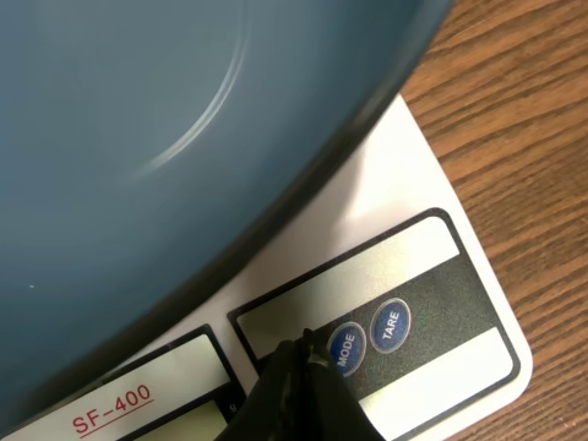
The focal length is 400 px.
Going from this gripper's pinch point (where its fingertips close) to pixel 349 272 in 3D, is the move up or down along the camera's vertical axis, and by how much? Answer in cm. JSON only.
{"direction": "up", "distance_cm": 1.9}

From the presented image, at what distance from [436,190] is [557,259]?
0.056 m

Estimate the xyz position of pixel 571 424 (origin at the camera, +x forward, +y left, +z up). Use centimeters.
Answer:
(12.5, -9.1, -6.7)

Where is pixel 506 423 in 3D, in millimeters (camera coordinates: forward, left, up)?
(126, -69, -66)

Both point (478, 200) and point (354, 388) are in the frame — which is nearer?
point (354, 388)

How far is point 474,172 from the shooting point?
135 millimetres

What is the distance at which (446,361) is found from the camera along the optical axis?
11.3cm

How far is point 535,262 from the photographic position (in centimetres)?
13.1

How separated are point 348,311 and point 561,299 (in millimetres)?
77

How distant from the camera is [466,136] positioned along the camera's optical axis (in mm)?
136

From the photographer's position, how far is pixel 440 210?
0.367 ft

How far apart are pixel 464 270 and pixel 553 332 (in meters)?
0.047

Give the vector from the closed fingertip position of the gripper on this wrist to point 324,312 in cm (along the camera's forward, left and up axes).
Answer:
(1.7, -0.6, 0.8)

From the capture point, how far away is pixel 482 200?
13.4 cm

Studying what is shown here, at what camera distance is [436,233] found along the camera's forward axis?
112 mm

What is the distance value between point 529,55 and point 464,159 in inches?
1.81

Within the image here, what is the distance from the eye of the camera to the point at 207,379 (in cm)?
11.1

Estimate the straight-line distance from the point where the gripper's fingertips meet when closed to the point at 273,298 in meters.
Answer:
0.022

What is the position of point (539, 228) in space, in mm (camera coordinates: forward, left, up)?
(132, -84, -3)

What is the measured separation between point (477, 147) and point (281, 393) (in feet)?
0.359

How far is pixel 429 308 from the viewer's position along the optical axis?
11.2 cm

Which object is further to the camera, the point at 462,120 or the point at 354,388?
the point at 462,120

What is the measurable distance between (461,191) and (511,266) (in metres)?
0.030

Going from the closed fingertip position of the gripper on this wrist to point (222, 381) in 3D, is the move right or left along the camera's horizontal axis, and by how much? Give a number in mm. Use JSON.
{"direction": "left", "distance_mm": 22}

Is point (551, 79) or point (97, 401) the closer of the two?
point (97, 401)
